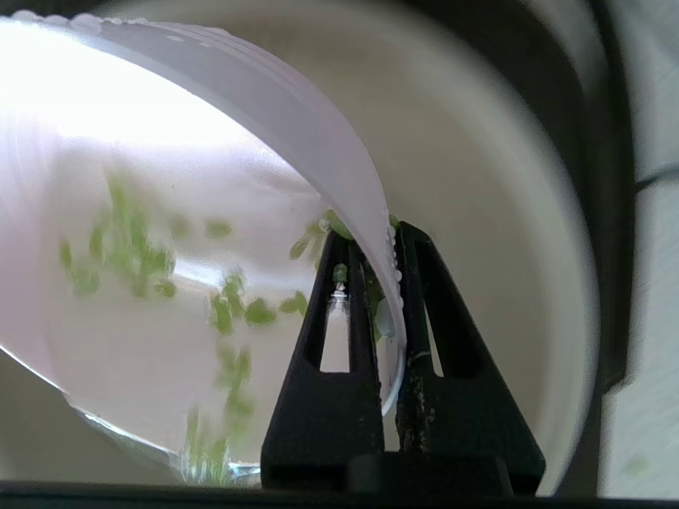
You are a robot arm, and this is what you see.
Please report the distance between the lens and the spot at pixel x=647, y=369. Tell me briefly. 32.6 cm, roughly.
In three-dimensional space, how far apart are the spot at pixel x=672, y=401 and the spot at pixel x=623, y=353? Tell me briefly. Around 4.6 cm, point to point.
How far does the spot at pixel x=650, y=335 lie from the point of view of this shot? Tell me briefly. 32.6 cm, roughly.
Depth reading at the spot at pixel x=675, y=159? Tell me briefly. Somewhere near 32.4 cm.
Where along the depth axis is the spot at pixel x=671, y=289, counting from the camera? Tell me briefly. Roughly 32.3 cm from the viewpoint.
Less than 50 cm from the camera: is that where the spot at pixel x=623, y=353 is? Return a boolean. true
